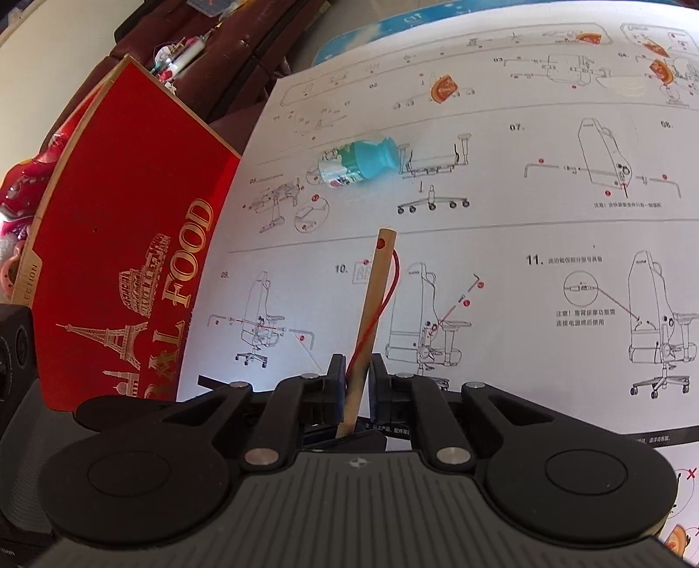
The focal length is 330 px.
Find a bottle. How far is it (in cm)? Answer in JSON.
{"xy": [360, 160], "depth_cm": 23.4}
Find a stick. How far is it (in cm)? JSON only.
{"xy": [387, 237], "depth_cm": 13.7}
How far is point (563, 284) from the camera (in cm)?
16.2
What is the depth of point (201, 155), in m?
0.319
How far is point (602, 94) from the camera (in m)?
0.177
